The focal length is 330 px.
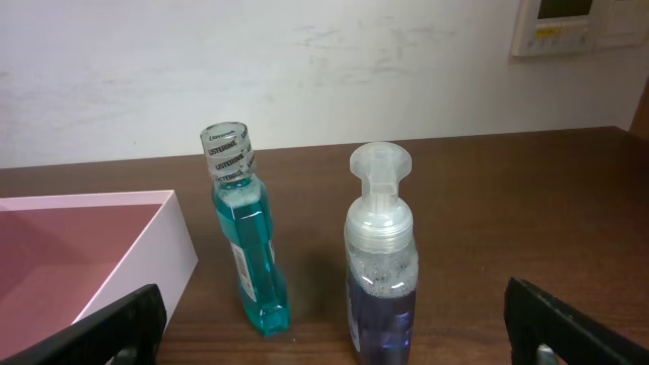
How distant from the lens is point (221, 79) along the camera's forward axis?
1.864 feet

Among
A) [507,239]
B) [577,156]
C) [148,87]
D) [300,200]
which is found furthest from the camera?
[148,87]

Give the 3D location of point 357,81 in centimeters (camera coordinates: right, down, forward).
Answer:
(6.2, -17.3, 57.0)

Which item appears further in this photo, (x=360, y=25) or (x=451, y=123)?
(x=451, y=123)

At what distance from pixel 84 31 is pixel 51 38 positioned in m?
0.057

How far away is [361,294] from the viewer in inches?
7.96

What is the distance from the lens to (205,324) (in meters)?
0.291

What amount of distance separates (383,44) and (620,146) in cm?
42.4

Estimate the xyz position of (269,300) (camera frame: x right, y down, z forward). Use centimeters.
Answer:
(-4.1, 9.4, 26.0)

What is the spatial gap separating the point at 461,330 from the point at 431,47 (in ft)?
1.453

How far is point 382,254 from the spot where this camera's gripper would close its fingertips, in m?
0.100

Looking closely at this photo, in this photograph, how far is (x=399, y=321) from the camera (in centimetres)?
20.5

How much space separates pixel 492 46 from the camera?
53.9cm

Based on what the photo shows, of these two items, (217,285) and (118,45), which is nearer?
(217,285)

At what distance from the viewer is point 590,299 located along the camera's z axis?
0.940 feet

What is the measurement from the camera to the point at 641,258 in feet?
1.065

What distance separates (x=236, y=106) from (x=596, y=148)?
0.615 meters

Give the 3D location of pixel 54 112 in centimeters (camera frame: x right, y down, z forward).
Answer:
(-48.6, -12.6, 59.2)

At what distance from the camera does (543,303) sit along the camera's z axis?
3.08 inches

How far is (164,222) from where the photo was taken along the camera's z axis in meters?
0.300

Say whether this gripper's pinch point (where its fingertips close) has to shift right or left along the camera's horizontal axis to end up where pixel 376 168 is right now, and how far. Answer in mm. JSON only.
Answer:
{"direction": "right", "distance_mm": 30}

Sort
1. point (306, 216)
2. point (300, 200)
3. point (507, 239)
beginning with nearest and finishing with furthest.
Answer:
point (507, 239), point (306, 216), point (300, 200)

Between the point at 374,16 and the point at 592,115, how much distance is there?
0.444 m

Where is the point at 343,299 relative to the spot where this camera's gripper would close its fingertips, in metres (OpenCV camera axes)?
(0.020, 0.075, 0.211)

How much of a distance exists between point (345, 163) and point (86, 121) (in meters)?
0.483

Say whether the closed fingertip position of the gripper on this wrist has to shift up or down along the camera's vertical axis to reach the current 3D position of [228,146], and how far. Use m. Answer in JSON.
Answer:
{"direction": "up", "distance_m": 0.057}

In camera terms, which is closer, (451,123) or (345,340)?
(345,340)
